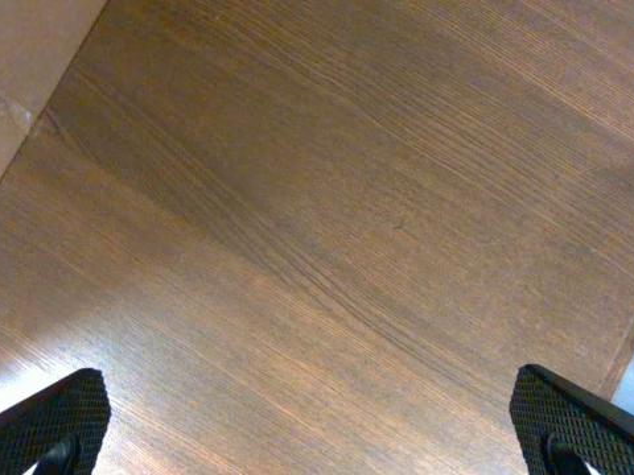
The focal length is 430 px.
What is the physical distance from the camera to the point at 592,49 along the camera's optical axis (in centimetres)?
39.1

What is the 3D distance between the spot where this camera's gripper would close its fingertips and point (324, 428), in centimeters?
33.4

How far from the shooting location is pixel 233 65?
0.41m

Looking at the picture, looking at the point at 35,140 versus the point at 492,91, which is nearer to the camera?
the point at 492,91

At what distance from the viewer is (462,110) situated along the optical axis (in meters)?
0.40

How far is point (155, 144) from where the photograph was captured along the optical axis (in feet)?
1.36

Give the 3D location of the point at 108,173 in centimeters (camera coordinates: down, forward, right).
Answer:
(-6.3, 41.6, -20.3)

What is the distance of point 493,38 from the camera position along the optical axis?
1.301 feet

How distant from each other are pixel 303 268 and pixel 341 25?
0.23m

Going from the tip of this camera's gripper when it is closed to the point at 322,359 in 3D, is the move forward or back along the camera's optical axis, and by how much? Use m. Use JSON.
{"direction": "forward", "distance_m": 0.303}

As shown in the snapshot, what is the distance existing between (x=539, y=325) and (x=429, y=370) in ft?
0.35

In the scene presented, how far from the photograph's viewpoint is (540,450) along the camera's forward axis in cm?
8.5

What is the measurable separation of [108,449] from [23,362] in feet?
0.40

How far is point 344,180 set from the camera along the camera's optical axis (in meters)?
0.40

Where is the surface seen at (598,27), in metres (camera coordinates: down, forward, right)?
(-0.193, 0.391, 0.258)

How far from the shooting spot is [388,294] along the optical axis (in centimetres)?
39.6

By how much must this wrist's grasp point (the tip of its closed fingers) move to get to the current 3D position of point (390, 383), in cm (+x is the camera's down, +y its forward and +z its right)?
(10.0, 29.8, 6.9)

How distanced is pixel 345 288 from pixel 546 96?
255mm

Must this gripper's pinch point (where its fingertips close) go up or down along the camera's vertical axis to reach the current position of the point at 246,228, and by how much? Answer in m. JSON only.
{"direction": "up", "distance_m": 0.042}

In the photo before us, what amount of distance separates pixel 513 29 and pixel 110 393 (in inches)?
20.25

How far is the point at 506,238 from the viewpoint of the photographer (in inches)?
15.39

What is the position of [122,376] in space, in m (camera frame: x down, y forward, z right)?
(0.135, 0.410, -0.188)

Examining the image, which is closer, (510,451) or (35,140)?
(510,451)

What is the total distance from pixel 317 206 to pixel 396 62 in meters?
0.15

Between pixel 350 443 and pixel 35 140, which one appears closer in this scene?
pixel 350 443
